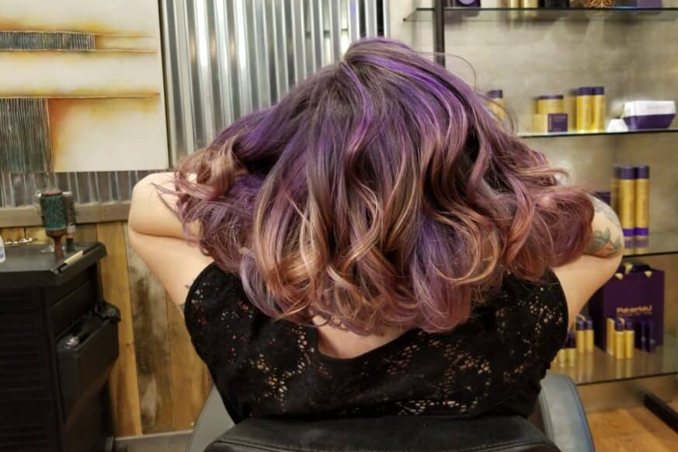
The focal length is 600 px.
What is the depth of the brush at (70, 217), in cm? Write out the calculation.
Edge pixels: (68, 191), (71, 249)
Actual size across the view ≈ 18.9 cm
Size in the image = √((71 - 68)² + (249 - 191)²) = 58 px
Depth = focal length × actual size / size in the image = 600 × 18.9 / 58 = 195.5 cm
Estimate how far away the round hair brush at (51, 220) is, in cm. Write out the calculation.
Edge pixels: (50, 190), (61, 259)
Actual size across the view ≈ 21.1 cm
Size in the image = √((61 - 50)² + (259 - 190)²) = 70 px
Depth = focal length × actual size / size in the image = 600 × 21.1 / 70 = 180.9 cm
